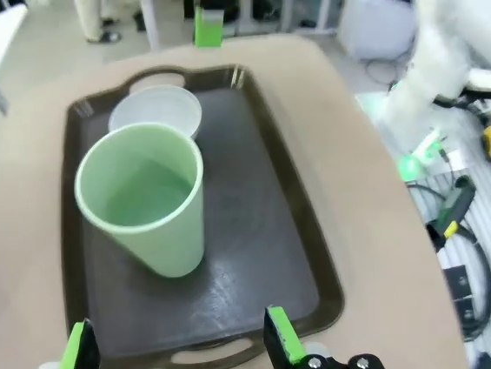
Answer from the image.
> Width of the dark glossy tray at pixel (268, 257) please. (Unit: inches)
11.5 inches
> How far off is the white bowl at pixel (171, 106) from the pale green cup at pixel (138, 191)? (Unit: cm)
17.2 centimeters
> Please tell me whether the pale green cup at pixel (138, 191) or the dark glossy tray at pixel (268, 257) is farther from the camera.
The dark glossy tray
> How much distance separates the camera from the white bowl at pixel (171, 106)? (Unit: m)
0.407 meters
